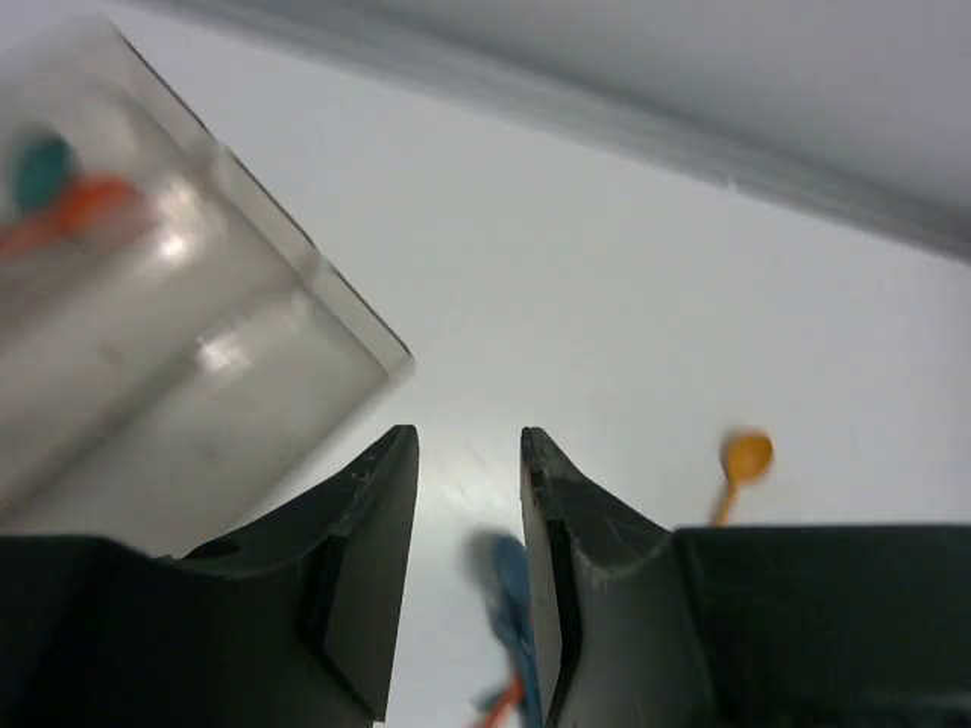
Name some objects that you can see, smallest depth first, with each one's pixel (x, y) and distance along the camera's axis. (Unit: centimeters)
- orange spoon: [87, 200], 33.5 cm
- clear plastic bin: [166, 363], 33.8 cm
- orange spoon: [513, 695], 37.8 cm
- orange spoon: [747, 457], 48.0 cm

